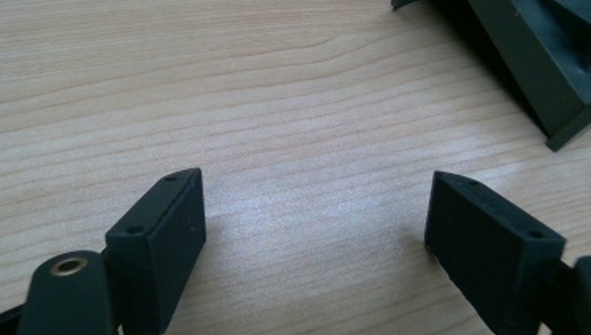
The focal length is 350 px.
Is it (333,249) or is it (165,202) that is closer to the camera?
(165,202)

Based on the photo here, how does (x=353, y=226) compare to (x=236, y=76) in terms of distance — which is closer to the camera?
(x=353, y=226)

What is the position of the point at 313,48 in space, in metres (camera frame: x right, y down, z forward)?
(0.008, -0.052, 0.153)

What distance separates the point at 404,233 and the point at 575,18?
0.095m

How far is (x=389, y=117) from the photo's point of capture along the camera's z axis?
137 mm

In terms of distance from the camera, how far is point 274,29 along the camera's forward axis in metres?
0.158

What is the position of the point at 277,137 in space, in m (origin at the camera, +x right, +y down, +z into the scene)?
(-0.007, -0.011, 0.130)

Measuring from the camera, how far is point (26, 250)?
103 millimetres

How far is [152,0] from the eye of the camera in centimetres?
16.3

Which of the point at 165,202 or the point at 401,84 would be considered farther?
the point at 401,84

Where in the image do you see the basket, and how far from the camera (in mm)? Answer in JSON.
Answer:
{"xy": [537, 53], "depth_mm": 126}

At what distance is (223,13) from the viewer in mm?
161

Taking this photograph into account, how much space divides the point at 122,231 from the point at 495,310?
0.074 m

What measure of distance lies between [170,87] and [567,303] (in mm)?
136

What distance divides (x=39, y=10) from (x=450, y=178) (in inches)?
7.31

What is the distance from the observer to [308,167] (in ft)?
0.408

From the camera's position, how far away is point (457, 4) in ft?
0.572

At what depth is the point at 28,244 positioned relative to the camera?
0.343 feet
